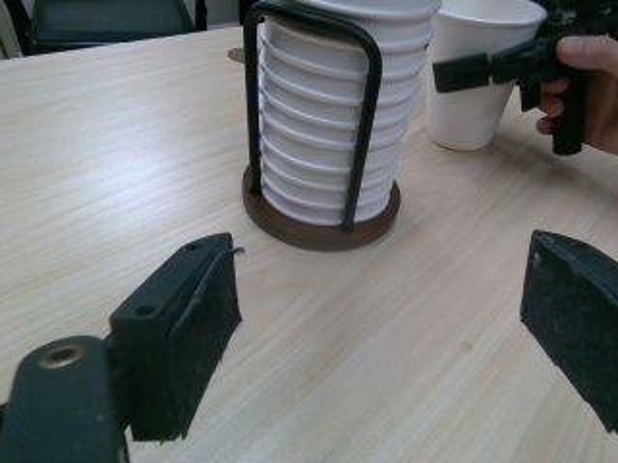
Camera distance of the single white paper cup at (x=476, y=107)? 328 mm
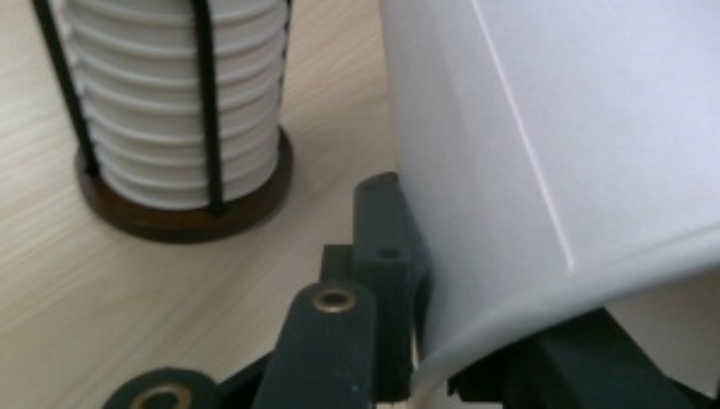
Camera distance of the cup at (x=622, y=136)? 67 mm
